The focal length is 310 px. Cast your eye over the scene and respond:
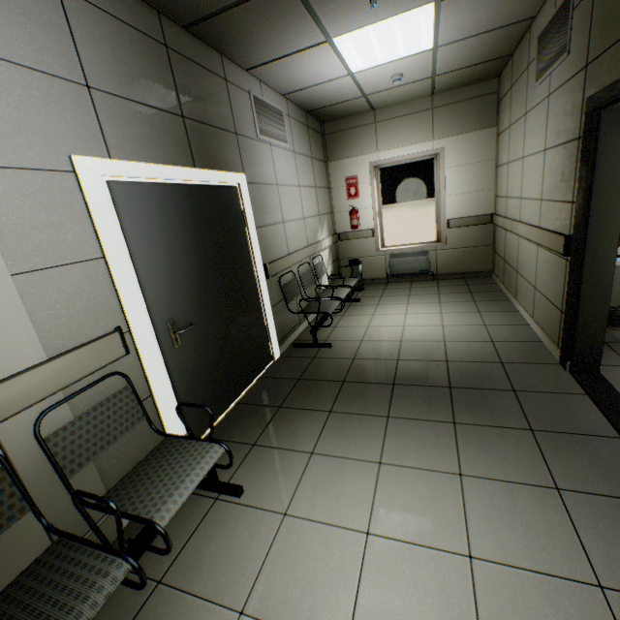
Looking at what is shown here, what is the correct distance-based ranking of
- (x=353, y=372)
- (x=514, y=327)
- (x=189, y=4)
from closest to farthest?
(x=189, y=4)
(x=353, y=372)
(x=514, y=327)

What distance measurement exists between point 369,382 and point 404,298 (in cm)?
277

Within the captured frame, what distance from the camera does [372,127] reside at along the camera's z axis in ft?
19.2

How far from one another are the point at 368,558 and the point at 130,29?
358 centimetres

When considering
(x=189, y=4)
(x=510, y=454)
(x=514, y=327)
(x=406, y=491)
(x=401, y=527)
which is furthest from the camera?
(x=514, y=327)

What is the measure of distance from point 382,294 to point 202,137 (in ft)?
13.7

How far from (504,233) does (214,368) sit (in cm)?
488

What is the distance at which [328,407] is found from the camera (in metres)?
2.82

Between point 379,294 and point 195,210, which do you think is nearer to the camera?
point 195,210

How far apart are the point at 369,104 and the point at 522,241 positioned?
3.44 metres

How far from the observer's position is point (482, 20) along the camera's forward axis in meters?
3.18

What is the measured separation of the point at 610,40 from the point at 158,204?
3232 mm

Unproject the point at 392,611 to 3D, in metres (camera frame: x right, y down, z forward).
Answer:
(0.36, 1.32, 1.35)

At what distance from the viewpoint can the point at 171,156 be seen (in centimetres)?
244

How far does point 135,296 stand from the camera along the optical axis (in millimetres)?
2068

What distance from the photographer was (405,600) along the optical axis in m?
1.39

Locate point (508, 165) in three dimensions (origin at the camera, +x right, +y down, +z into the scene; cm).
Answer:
(295, -216, 462)

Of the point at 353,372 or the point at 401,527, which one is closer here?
the point at 401,527

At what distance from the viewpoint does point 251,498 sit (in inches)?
79.4

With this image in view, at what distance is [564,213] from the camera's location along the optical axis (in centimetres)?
278

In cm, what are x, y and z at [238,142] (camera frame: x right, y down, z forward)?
(-76, -179, 332)

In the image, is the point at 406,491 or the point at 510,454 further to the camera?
the point at 510,454

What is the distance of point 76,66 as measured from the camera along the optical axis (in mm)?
1787
